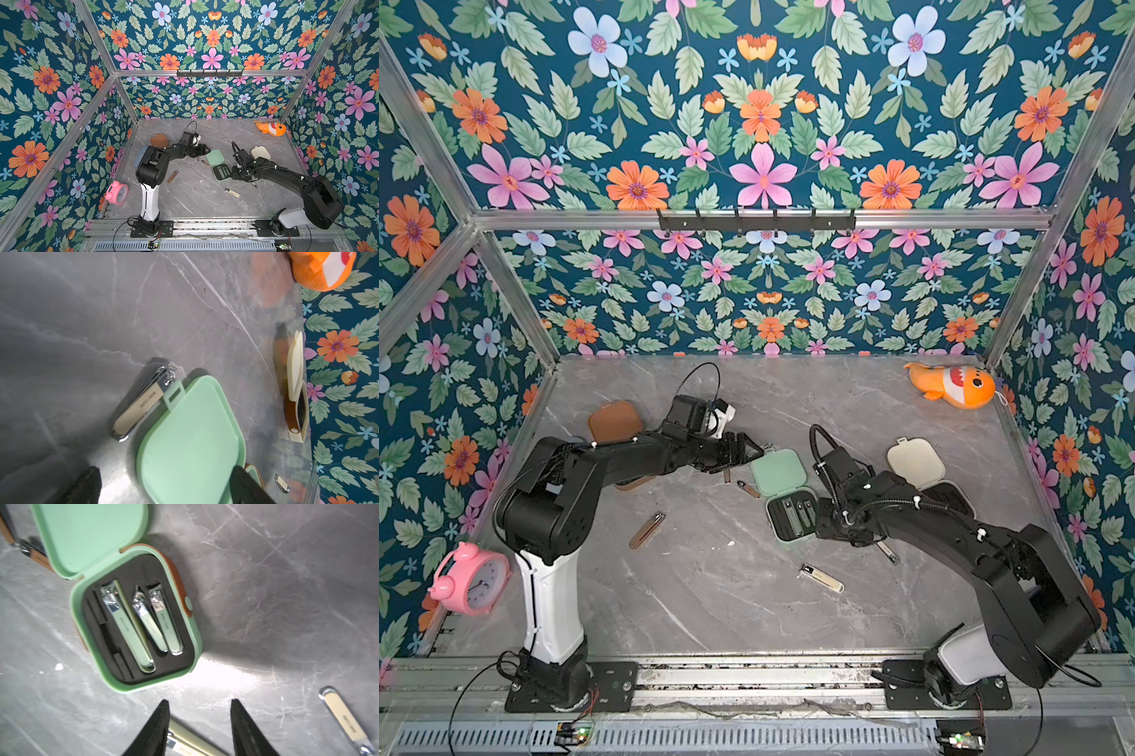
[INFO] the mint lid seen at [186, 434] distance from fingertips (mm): 52
